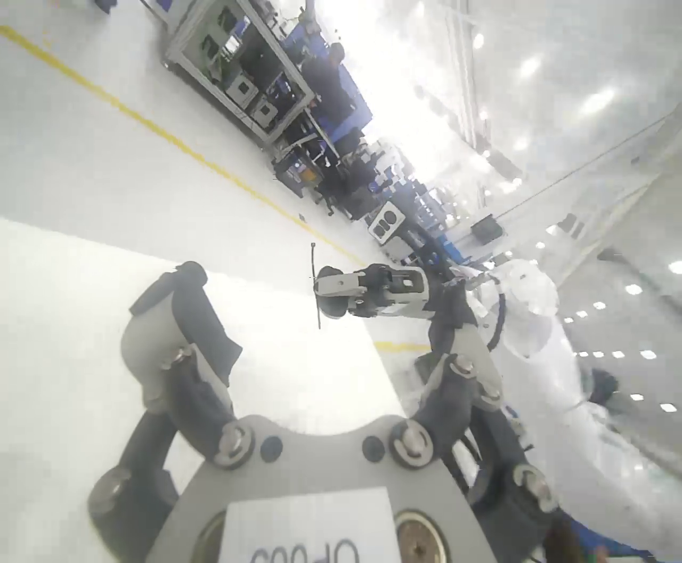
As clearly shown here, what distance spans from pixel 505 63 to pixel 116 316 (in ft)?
21.754

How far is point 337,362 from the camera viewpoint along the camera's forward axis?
2.074 ft

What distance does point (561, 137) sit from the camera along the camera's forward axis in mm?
4246

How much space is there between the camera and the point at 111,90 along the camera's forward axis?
149.4 centimetres

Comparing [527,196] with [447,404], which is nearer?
[447,404]

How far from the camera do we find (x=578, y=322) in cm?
504.5

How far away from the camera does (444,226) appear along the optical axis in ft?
17.753

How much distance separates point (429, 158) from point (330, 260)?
454.5 cm

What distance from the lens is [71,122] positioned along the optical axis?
116.7cm

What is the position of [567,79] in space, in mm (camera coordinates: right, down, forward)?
(3785, -3160, 3761)

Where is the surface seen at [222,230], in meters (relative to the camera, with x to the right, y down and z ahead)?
(-0.725, -0.340, 1.632)

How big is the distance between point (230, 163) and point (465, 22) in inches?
218.58

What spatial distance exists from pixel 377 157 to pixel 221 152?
2.701 m

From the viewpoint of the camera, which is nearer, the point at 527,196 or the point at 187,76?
the point at 187,76

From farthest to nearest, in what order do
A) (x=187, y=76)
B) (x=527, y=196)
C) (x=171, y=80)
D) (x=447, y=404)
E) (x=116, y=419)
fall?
(x=527, y=196)
(x=187, y=76)
(x=171, y=80)
(x=116, y=419)
(x=447, y=404)

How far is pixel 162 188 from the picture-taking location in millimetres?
1407

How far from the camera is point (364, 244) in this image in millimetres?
4587

